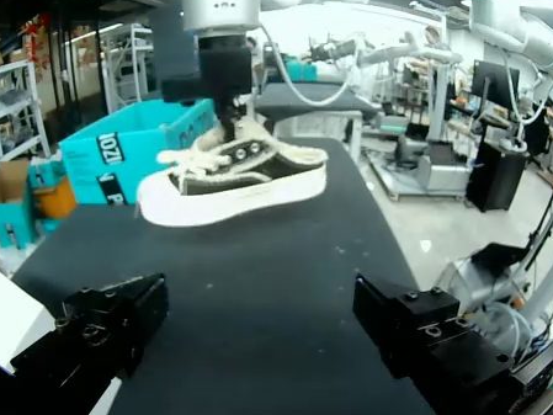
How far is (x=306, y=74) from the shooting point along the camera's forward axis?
2648mm

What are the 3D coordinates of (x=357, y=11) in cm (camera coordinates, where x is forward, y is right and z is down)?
(396.1, 172.3, -387.2)

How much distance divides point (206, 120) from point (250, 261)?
462 mm

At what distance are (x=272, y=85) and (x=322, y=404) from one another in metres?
2.450

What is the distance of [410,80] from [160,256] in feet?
13.135

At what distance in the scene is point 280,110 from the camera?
1370mm

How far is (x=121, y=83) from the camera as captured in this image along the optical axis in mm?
3048

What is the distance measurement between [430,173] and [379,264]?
5.828ft

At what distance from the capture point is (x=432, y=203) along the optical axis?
184.2 cm

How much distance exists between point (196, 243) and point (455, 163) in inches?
83.76

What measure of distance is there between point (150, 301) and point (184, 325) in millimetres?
226

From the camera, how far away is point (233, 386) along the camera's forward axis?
0.712 feet

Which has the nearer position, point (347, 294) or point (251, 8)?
point (251, 8)

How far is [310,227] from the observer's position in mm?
443

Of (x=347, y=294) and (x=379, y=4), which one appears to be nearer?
(x=347, y=294)

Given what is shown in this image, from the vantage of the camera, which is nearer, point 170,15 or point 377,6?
point 170,15

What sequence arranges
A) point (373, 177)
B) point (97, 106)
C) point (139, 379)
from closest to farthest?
point (139, 379)
point (373, 177)
point (97, 106)

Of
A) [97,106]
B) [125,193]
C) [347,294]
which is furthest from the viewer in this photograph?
[97,106]

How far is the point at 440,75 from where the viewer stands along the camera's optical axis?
1.648 metres

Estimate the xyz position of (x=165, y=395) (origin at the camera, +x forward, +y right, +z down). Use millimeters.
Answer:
(197, -108, 196)

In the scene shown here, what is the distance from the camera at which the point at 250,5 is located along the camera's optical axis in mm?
221

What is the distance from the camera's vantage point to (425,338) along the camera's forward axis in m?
0.057

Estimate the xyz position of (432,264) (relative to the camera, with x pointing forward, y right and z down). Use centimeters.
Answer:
(131.3, 92.2, 34.6)
